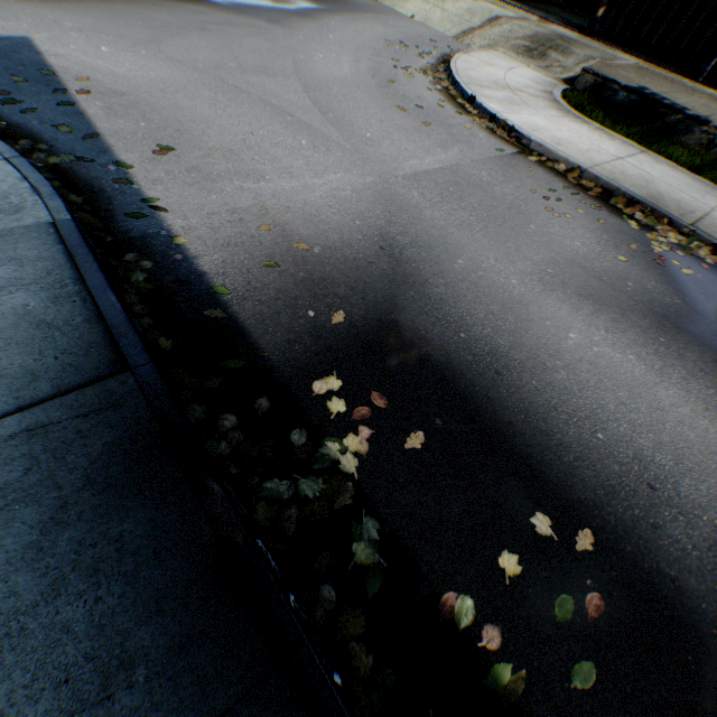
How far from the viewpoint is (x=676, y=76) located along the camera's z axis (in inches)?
490

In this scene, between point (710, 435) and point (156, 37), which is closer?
point (710, 435)

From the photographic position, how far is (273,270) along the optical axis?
11.4ft

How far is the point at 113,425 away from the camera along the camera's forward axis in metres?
2.11

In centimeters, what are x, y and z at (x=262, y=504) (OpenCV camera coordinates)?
(-58, 89, 218)

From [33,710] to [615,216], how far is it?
315 inches

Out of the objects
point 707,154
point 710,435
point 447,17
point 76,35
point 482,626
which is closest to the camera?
point 482,626

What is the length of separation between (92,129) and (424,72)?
7952 mm

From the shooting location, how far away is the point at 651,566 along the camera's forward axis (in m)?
2.44

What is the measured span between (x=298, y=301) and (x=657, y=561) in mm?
3339

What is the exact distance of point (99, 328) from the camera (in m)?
2.48

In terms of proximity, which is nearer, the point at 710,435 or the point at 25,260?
the point at 25,260

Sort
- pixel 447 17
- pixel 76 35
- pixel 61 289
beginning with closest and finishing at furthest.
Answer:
pixel 61 289, pixel 76 35, pixel 447 17

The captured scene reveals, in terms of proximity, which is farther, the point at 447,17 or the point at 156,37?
the point at 447,17

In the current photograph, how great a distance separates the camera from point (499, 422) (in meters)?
2.91

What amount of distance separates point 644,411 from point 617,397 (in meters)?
0.26

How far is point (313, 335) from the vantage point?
121 inches

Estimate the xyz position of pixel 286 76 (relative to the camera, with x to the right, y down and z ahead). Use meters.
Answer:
(-1.37, -5.36, 6.82)

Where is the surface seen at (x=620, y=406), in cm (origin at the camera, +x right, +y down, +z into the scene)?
(241, 44, 330)

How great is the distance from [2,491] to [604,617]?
3.44m

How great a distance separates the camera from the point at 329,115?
20.0 feet

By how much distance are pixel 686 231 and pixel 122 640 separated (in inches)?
322

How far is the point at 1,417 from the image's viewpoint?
2.01 m
